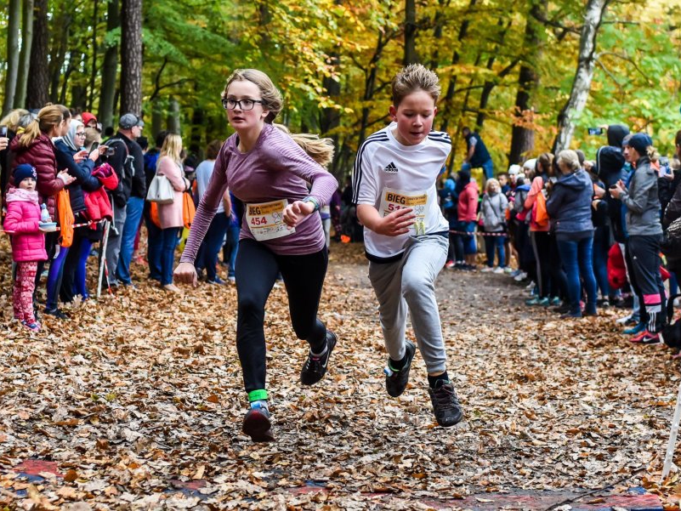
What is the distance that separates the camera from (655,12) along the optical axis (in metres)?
23.3

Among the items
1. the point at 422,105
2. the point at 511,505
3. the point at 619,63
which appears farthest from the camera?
the point at 619,63

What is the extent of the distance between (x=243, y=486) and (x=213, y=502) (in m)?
0.30

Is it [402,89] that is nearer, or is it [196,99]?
[402,89]

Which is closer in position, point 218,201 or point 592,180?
point 218,201

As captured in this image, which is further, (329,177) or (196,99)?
(196,99)

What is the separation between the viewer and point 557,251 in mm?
12936

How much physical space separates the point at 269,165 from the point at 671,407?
150 inches

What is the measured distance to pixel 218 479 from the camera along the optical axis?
4.82 metres

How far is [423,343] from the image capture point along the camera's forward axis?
5.55 metres

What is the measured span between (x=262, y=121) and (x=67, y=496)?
2.52 meters

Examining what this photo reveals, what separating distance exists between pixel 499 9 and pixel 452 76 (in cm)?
266

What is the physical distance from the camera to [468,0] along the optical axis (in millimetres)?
26151

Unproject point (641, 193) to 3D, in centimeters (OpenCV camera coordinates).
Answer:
(348, -72, 1000)

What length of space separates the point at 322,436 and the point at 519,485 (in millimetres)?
1526

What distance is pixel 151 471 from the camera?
4.91 meters

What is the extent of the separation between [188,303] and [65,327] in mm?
2958

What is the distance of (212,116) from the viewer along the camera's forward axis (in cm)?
2748

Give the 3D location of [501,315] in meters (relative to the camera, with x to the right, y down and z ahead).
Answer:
(2.43, 0.91, 13.08)

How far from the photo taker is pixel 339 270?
2000cm

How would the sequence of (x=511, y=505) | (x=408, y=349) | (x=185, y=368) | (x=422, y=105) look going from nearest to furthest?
1. (x=511, y=505)
2. (x=422, y=105)
3. (x=408, y=349)
4. (x=185, y=368)

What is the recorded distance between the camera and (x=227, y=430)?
5.98 metres

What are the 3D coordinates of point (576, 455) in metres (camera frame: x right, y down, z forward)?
(1.50, 1.27, 5.50)
